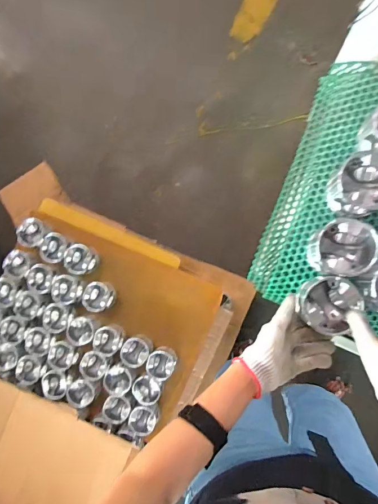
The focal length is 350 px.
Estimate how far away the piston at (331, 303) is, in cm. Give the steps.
Edges: (297, 305), (364, 305)
Physical size: about 9.7 cm
Size in the image = 364 - 297 = 67 px
Distance from the camera = focal length * physical size / size in the image = 350 * 9.7 / 67 = 50.7 cm
